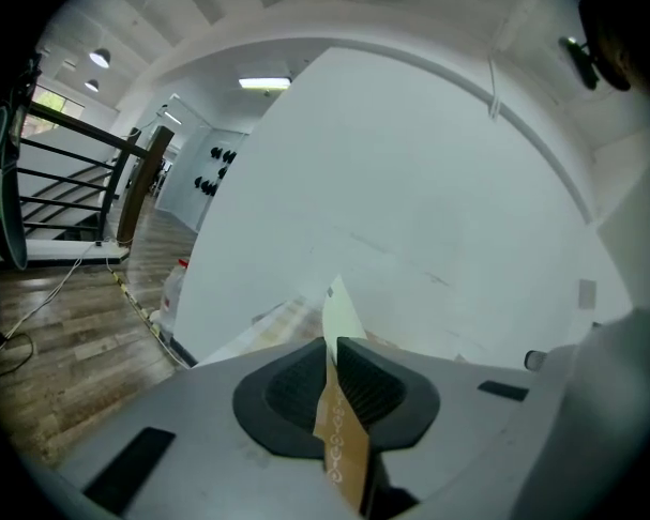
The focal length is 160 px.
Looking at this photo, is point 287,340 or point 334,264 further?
point 334,264

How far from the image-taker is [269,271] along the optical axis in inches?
23.61

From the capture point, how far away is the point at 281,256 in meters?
0.593

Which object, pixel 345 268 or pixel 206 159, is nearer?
pixel 345 268

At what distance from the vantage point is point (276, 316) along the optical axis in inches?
14.93

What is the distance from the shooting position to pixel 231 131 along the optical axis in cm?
271.2

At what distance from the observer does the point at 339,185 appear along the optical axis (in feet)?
1.834

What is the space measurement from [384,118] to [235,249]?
84.1 centimetres

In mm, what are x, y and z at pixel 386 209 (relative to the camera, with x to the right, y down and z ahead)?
(216, -181, 537)

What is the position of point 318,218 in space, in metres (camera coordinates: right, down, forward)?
(-0.023, -0.149, 0.572)

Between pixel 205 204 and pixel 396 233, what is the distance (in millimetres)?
3782

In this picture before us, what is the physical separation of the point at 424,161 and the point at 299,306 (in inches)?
27.84

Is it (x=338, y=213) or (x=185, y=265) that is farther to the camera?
(x=185, y=265)

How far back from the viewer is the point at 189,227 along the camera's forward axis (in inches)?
115.55

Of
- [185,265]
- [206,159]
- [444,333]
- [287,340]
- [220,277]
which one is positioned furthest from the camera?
[206,159]

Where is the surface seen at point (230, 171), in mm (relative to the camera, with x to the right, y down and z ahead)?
(-431, -405, 626)

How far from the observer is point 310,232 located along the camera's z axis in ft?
1.892

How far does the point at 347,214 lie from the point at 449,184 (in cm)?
42.3

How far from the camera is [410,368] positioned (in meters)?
0.063

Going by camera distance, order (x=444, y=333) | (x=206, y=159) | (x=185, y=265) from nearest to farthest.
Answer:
(x=444, y=333), (x=185, y=265), (x=206, y=159)

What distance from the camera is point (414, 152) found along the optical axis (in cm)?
51.3

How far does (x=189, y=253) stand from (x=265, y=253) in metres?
2.310

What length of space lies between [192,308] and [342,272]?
76.8 centimetres
